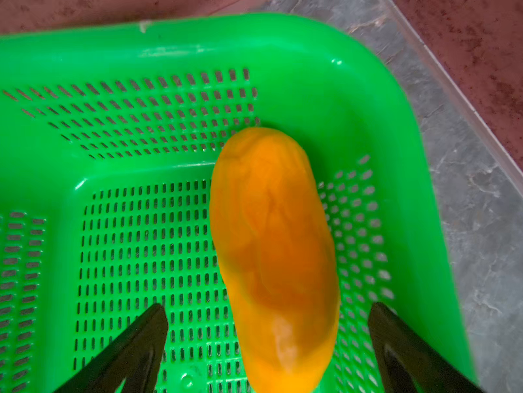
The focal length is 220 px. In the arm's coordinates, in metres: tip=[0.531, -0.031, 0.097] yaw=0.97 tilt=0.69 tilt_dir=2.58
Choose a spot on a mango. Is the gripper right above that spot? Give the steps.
Mango: at (273, 255)
Spot straight below the gripper: (269, 310)
Error right in the image ≈ 0.002 m
Error up in the image ≈ 0.024 m
Image right, in the arm's axes = (cos(yaw), sin(yaw)) = (cos(0.97), sin(0.97)) = (0.565, 0.825)
Image up, in the arm's axes = (-sin(yaw), cos(yaw)) = (-0.825, 0.565)
Move = error right × image right + error up × image up = 0.002 × (0.565, 0.825) + 0.024 × (-0.825, 0.565) = (-0.019, 0.015) m
Goal = tip + move = (0.531, -0.031) + (-0.019, 0.015) = (0.512, -0.016) m
Distance to move = √((-0.019)² + 0.015²) = 0.024 m
Lined up (within 0.02 m)? 0.024 ≥ 0.02, so no
